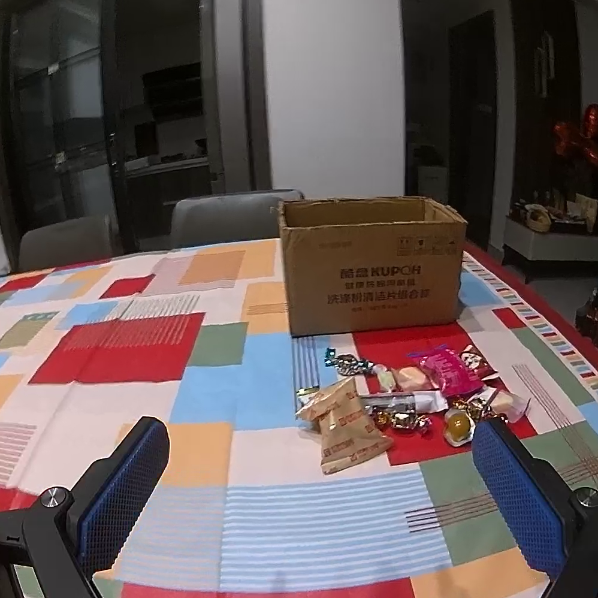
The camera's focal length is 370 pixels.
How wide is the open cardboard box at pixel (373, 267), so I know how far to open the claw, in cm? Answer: 22.7 centimetres
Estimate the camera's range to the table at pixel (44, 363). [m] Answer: 0.443 metres
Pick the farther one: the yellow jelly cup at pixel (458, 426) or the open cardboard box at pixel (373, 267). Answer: The open cardboard box
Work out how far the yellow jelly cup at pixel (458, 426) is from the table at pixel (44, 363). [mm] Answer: 564 millimetres
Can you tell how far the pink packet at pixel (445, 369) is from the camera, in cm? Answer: 37.0 centimetres
